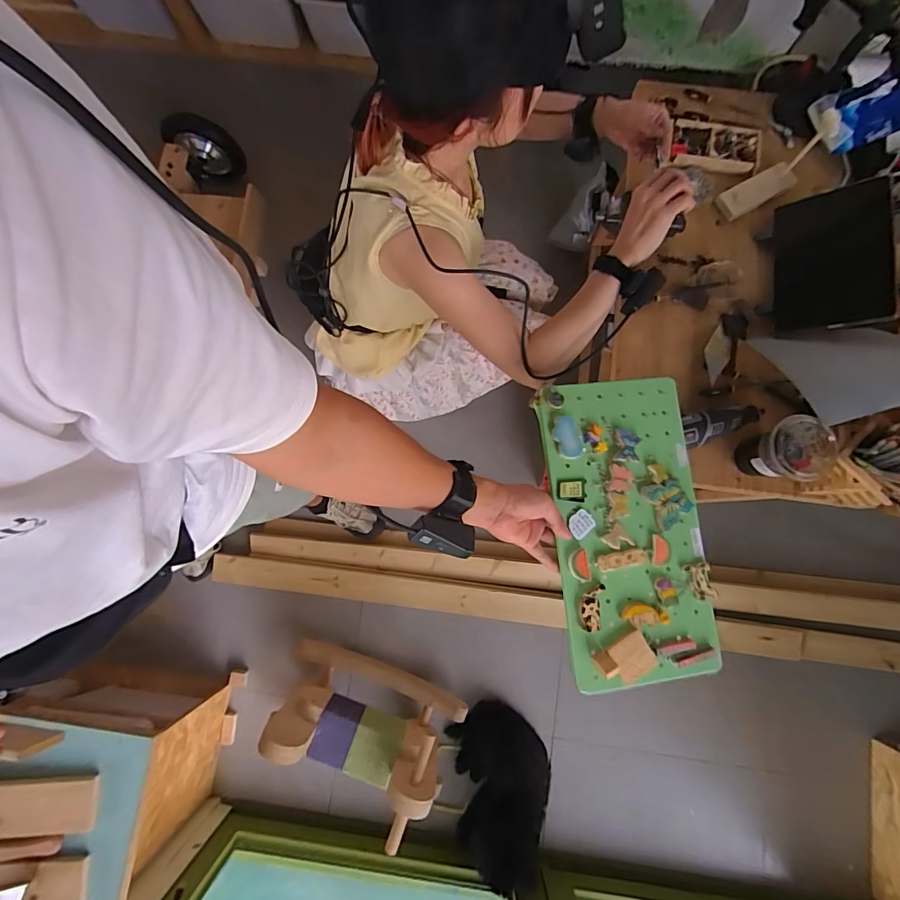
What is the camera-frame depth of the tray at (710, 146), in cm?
86.1
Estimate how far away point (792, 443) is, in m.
0.668
